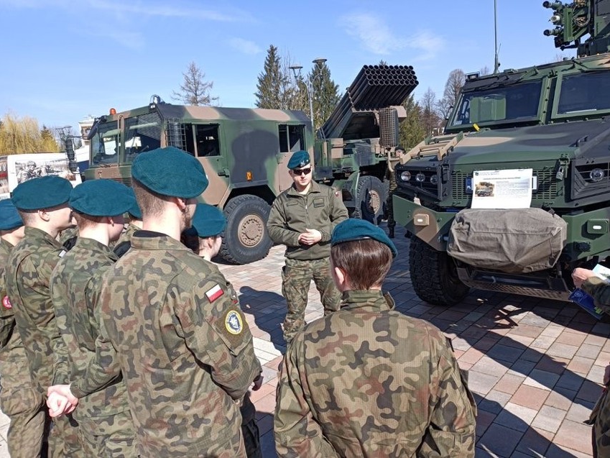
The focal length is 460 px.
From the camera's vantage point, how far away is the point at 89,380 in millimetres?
1645

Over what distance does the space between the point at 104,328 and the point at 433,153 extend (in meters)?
3.30

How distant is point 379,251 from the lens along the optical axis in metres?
1.37

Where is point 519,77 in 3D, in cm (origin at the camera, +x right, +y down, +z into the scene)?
(215, -152, 460)

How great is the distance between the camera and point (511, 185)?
333cm

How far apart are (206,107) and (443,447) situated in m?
6.40

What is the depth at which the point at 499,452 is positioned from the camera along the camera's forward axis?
7.90 feet

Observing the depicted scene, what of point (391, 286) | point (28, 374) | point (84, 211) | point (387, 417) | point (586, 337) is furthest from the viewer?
point (391, 286)

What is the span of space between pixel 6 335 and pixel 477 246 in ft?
9.41

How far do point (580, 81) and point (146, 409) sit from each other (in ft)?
14.8

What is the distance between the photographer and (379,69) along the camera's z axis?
9.13 m

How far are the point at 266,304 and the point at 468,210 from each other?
2574mm

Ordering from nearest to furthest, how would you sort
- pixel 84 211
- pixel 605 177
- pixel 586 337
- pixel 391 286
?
pixel 84 211 < pixel 605 177 < pixel 586 337 < pixel 391 286

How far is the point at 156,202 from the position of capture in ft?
4.82

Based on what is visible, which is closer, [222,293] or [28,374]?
[222,293]

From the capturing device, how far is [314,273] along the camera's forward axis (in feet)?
11.2

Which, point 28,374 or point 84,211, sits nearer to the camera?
point 84,211

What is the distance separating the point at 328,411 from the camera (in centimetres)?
135

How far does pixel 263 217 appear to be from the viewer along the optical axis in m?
7.25

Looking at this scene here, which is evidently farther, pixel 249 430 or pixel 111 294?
pixel 249 430

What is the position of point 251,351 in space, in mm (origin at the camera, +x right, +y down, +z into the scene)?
(-182, 418, 1569)

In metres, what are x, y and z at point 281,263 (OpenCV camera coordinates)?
(-0.36, 0.53, 7.03)

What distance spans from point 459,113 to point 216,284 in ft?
14.0
